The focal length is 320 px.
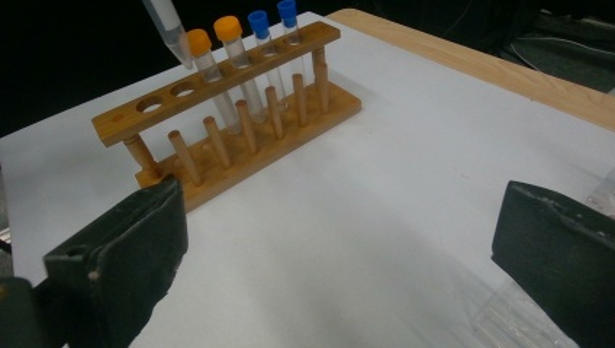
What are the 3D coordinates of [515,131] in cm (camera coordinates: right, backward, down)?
(21.0, -31.5, -4.3)

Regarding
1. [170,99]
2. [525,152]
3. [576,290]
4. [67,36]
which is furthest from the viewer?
[67,36]

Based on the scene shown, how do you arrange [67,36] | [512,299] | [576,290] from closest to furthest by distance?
[576,290] → [512,299] → [67,36]

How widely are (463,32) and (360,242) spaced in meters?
1.486

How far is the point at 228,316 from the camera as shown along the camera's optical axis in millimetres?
221

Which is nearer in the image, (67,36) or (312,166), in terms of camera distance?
(312,166)

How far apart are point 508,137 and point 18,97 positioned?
88.4cm

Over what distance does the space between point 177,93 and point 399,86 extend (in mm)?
257

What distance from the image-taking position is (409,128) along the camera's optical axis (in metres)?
0.335

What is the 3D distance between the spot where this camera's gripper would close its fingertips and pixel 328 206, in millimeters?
167

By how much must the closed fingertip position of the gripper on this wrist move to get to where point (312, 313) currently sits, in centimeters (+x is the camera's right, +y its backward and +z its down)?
(-0.5, -10.4, 9.0)

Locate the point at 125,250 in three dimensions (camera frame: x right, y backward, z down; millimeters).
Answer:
(-35, -61, 15)

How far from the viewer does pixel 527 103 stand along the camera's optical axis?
13.44 inches

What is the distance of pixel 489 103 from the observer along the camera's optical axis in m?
0.348

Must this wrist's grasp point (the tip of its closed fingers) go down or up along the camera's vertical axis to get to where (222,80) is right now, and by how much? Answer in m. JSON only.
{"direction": "up", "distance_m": 0.088}

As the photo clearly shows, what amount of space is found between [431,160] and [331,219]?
11.6 cm

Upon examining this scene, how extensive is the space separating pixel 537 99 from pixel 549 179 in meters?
0.156

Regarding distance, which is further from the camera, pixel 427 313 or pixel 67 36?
pixel 67 36

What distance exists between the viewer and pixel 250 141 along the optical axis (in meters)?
0.295

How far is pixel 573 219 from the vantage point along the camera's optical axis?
65 mm

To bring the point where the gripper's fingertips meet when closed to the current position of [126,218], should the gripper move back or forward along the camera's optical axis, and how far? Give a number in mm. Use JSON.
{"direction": "back", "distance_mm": 47}

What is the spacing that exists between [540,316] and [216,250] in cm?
23.1

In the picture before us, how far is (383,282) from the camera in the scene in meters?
0.227

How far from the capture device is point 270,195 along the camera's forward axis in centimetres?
29.2

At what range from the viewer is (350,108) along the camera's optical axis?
34.7cm

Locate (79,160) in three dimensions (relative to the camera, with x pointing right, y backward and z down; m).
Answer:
(-0.258, -0.355, -0.015)

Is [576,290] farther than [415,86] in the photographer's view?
No
